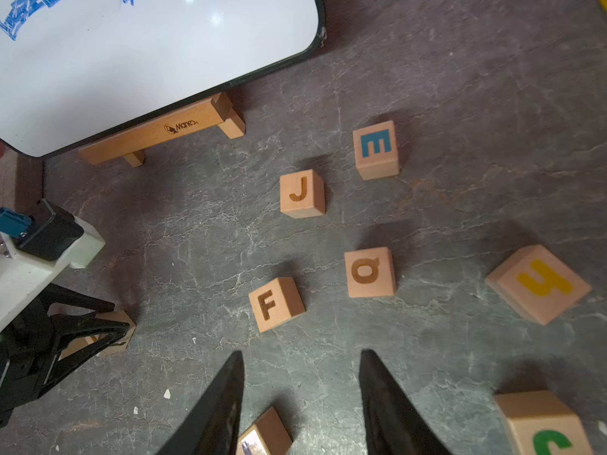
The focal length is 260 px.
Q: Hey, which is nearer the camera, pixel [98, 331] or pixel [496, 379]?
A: pixel [496, 379]
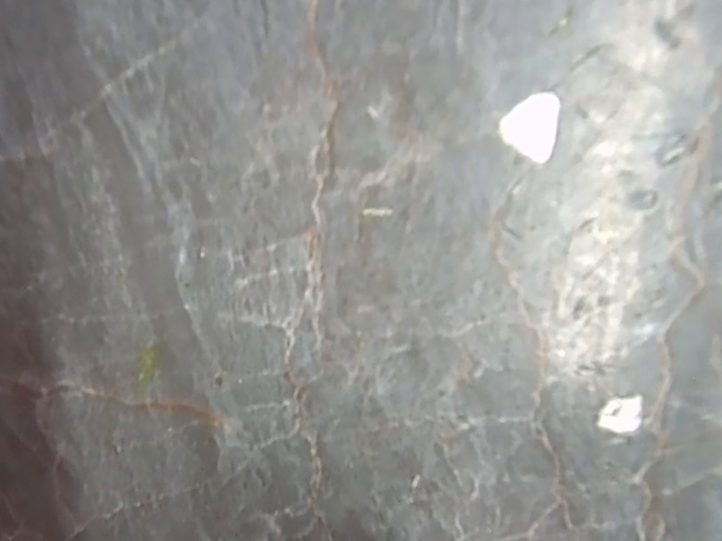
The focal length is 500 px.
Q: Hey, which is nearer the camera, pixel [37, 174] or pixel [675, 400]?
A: pixel [37, 174]
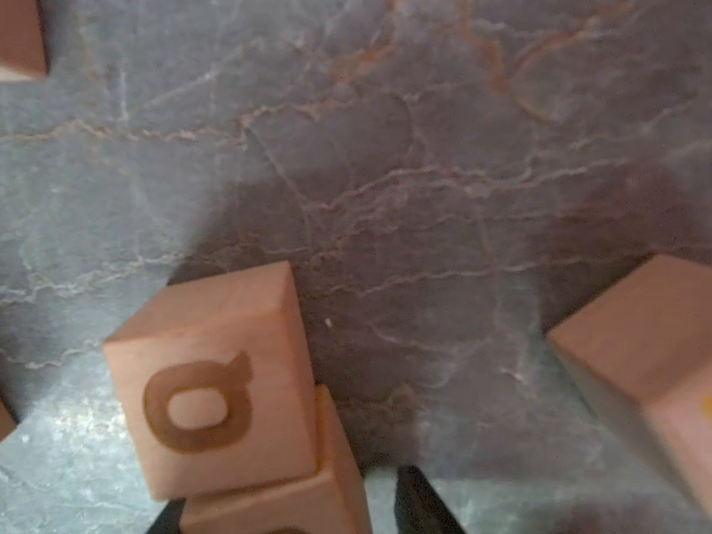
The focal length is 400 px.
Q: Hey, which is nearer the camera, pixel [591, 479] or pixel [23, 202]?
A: pixel [23, 202]
